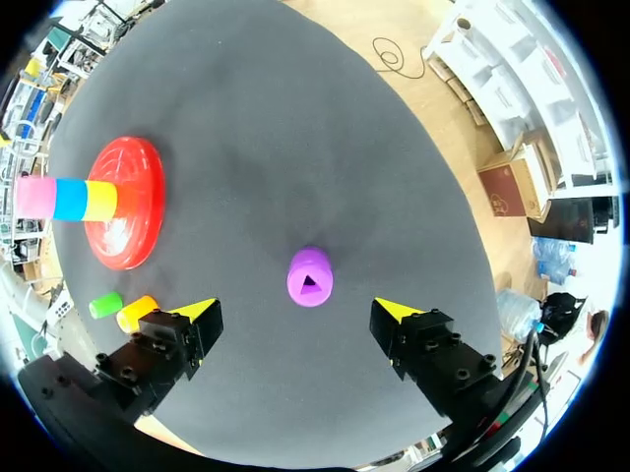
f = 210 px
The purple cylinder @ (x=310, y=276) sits 13.6 centimetres from the camera.
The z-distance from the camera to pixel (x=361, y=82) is 17.4 centimetres.
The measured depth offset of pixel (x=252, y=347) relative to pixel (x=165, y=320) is 13.4 centimetres.
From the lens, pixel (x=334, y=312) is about 19.0 centimetres away.
